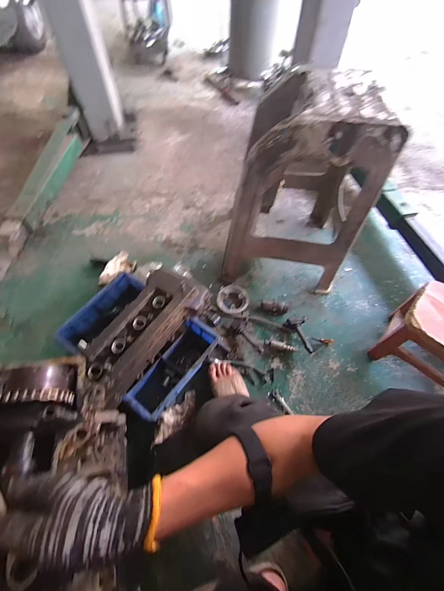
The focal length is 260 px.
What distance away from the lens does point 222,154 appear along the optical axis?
152.6 cm

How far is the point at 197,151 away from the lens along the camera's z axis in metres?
1.560

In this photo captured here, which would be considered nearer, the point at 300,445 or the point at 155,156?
the point at 300,445

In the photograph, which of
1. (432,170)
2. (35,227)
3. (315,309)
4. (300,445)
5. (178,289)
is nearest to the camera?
(300,445)

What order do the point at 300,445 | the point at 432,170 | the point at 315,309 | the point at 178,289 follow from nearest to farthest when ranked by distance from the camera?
the point at 300,445
the point at 178,289
the point at 315,309
the point at 432,170

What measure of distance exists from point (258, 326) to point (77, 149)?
4.491ft

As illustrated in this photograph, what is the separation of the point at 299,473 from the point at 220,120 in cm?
202.7

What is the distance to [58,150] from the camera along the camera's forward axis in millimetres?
1335

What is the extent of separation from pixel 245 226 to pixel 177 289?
29.9cm

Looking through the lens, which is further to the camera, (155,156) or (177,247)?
(155,156)

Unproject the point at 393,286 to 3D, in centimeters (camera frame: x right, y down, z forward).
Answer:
(72.4, -3.9, 110.5)

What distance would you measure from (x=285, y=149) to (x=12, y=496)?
0.768m

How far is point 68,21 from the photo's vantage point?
1.172m

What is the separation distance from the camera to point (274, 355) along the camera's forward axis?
920 millimetres

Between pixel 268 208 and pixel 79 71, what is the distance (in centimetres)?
127.8

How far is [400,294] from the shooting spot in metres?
1.075

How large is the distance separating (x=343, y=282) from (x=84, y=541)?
1.089 metres

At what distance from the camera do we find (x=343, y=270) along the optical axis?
110.5 cm

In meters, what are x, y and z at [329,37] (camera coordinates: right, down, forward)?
(0.491, -1.185, 1.198)

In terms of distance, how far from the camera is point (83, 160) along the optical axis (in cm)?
148.2

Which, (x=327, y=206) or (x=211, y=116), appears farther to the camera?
(x=211, y=116)

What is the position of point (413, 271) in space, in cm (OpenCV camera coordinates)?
(85.5, -10.6, 116.4)

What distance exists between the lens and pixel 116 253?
1127 millimetres
